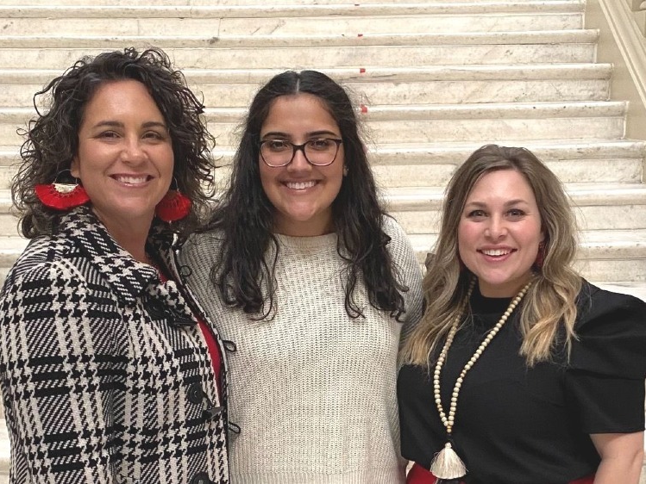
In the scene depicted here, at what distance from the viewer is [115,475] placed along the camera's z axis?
1256 mm

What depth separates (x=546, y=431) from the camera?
1.45 meters

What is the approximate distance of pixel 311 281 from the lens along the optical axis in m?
1.64

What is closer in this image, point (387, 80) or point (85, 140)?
point (85, 140)

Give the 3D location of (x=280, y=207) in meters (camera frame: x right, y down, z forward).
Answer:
(-0.09, -0.08, 1.60)

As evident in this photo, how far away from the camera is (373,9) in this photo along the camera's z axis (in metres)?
4.64

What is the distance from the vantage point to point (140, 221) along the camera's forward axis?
141cm

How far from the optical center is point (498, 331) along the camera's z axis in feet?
5.08

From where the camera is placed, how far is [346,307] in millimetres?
1614

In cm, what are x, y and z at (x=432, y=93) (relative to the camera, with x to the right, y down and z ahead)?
(61, -83, 412)

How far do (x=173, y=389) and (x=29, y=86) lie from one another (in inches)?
129

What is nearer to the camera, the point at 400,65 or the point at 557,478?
the point at 557,478

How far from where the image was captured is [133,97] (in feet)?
4.39

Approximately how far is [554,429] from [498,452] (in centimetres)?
12

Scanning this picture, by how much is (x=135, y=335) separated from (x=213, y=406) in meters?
0.24

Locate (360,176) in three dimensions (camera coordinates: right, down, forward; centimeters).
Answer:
(9, -15, 171)

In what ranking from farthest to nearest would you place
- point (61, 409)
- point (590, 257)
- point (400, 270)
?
point (590, 257), point (400, 270), point (61, 409)

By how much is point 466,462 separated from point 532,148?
8.03 feet

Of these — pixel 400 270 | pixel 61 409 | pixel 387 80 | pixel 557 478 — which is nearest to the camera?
pixel 61 409

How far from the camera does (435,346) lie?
1610 millimetres

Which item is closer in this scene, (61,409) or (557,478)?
(61,409)

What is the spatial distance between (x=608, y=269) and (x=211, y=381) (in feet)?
7.81

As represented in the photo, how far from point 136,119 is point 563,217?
0.91 meters
